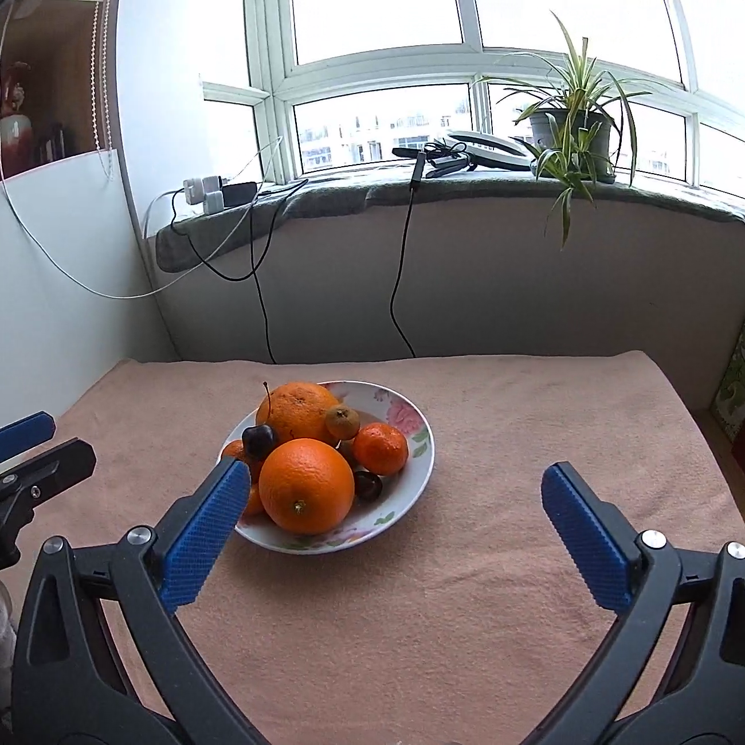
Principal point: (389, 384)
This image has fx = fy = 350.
- Determine the vector, in cm, from the camera's origin to the dark cherry, with components along x forward, y left, z up.
= (23.1, 9.4, -5.5)
- Where is the potted plant located with respect to the camera? Answer as x, y, z in cm, with axes x forward, y left, z up.
= (31.8, -20.8, 26.6)
